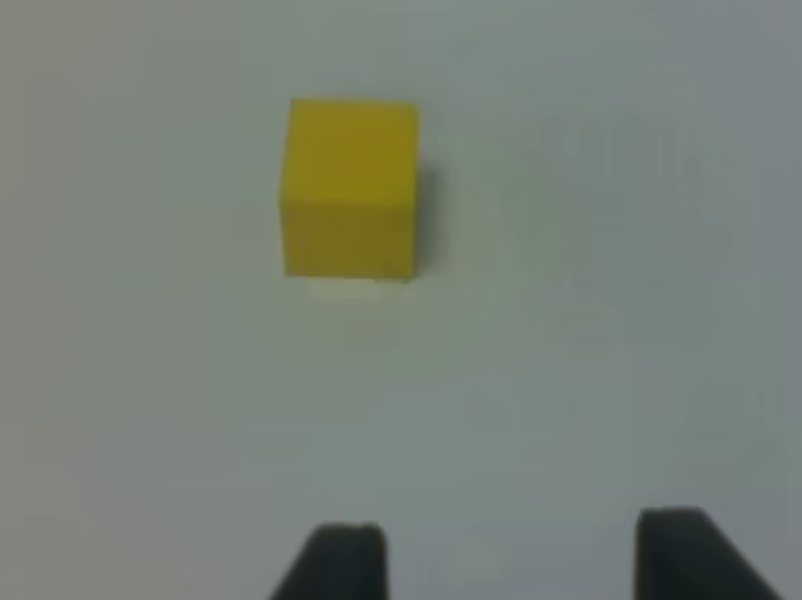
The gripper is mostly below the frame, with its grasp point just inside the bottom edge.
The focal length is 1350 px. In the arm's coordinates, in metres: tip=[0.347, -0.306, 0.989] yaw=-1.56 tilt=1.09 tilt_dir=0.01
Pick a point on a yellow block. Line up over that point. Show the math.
Yellow block: at (348, 187)
Spot straight below the gripper: below the image
Offset right in the image: about -0.026 m
Offset up in the image: about 0.210 m
Image right, in the arm's axes = (cos(yaw), sin(yaw)) = (cos(-1.56), sin(-1.56)) = (0.011, -1.000)
Image up, in the arm's axes = (-sin(yaw), cos(yaw)) = (1.000, 0.011)
Move = offset right * image right + offset up * image up = -0.026 * (0.011, -1.000) + 0.210 * (1.000, 0.011) = (0.210, 0.028) m
Target = tip + move = (0.347, -0.306) + (0.210, 0.028) = (0.557, -0.278) m
Length of the move = sqrt(0.210^2 + 0.028^2) = 0.212 m
Lined up already (within 0.02 m)? 0.212 >= 0.02, so no
